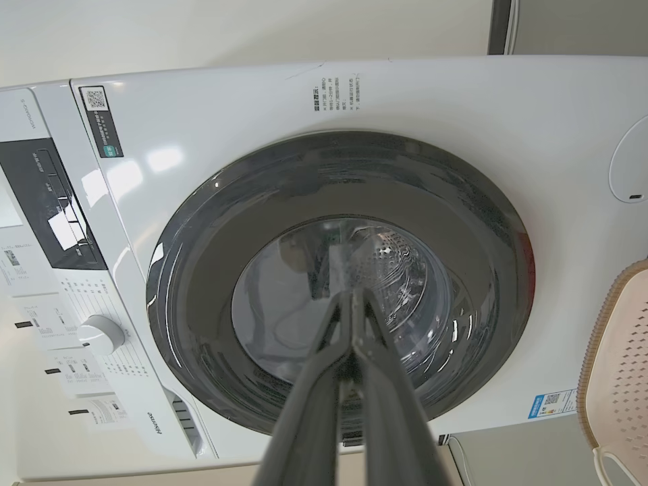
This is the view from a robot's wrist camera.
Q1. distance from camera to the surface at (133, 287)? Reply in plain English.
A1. 44.3 cm, roughly.

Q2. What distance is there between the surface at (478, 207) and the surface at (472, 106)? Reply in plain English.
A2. Approximately 10.7 cm.

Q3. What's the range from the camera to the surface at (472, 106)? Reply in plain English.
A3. Its depth is about 35.3 cm.

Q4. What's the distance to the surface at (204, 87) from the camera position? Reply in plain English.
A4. 34.7 cm, roughly.

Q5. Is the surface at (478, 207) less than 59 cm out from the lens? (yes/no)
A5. Yes.

